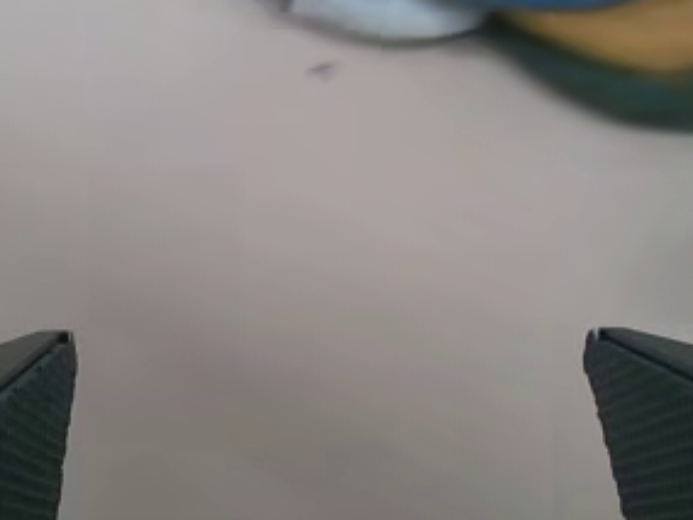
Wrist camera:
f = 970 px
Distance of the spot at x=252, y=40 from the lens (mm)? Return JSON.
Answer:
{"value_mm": 287}
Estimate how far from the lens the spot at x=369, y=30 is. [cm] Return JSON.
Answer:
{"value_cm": 29.8}
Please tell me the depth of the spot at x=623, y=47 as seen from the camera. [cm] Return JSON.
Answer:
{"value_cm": 28.9}
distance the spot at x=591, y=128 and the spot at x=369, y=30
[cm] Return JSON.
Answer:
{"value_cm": 7.4}
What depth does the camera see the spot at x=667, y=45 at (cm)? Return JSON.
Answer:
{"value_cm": 28.9}
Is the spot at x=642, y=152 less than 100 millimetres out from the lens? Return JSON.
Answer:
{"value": false}
